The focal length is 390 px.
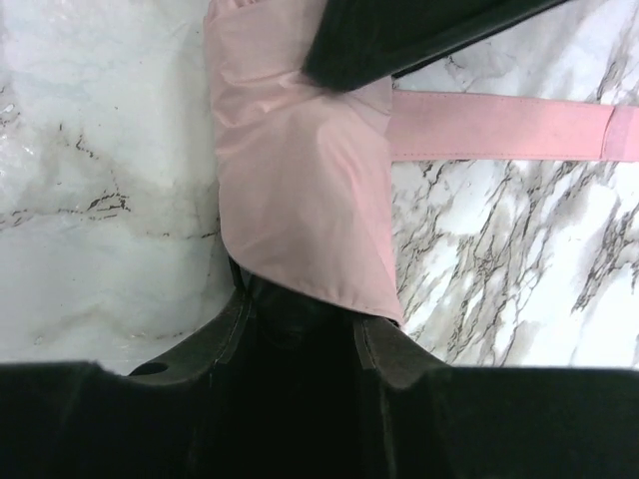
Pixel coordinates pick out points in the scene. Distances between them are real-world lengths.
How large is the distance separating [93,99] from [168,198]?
3.9cm

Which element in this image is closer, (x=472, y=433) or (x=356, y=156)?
(x=472, y=433)

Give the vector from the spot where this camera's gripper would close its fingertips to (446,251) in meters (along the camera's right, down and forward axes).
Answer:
(0.068, -0.014, 0.047)

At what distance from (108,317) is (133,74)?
87 mm

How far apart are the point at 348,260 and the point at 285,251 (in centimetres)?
1.7

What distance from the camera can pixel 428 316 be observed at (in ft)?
0.661

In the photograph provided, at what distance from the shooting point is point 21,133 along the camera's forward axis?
0.122m

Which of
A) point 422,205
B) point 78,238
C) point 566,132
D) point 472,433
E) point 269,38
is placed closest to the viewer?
point 472,433

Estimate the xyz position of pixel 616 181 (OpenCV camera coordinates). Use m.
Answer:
(0.175, -0.036, 0.231)

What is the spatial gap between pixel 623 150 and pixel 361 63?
0.215m

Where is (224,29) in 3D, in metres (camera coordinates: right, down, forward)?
(-0.026, -0.057, 0.104)

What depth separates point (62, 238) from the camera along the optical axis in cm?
13.3

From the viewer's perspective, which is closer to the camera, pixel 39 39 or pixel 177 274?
pixel 39 39

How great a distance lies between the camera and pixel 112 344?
0.148 m

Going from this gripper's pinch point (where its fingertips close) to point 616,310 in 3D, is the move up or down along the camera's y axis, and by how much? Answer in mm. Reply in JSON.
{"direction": "down", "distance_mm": 27}

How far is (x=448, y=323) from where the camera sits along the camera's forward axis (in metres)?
0.208

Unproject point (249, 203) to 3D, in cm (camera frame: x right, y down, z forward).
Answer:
(-2.0, -1.1, 10.8)

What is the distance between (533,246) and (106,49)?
0.219m

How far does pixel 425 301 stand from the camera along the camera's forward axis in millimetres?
198

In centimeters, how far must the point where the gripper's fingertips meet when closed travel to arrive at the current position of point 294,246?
4.8

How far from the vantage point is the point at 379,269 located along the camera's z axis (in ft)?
0.365

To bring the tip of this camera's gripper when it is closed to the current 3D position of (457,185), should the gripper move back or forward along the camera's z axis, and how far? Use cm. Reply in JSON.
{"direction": "forward", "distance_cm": 4.0}

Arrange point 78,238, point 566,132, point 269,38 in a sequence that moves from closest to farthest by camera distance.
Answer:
point 269,38
point 78,238
point 566,132

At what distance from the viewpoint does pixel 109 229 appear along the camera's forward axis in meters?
0.138

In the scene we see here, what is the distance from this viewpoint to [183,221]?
0.146 m

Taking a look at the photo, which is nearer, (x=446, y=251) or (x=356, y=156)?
(x=356, y=156)

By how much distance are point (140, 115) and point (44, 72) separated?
0.095ft
